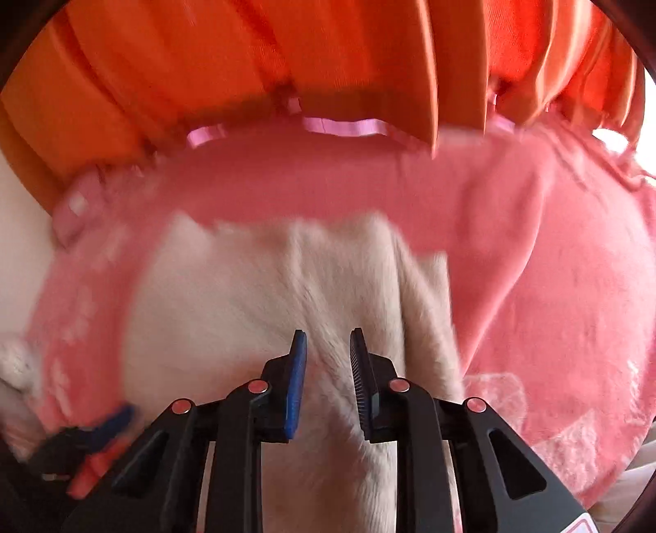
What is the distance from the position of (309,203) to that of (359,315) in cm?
18.4

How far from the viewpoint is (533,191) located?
0.24 metres

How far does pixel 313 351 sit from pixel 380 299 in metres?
0.05

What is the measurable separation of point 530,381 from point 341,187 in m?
0.28

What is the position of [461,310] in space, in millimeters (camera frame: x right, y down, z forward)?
(108, 29, 186)

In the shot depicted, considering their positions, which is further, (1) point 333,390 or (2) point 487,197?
(2) point 487,197

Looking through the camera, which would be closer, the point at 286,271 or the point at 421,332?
the point at 421,332

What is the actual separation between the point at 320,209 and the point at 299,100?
25.0 cm

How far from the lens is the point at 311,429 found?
0.369 ft

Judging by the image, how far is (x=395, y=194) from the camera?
0.27m

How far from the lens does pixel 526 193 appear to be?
0.24 meters

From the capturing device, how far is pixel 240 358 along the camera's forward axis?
0.465 ft

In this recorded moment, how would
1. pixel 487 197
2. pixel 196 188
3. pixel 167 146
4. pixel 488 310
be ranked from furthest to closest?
pixel 167 146 > pixel 196 188 > pixel 487 197 > pixel 488 310

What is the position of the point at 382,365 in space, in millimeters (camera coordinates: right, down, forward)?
(20, 34, 89)

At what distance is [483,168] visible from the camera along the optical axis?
0.881 ft

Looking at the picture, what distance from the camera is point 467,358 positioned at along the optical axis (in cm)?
17.0

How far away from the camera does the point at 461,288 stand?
19.6 cm

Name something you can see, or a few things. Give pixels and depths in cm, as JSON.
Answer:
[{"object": "garment", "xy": [254, 312], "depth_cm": 15.4}]
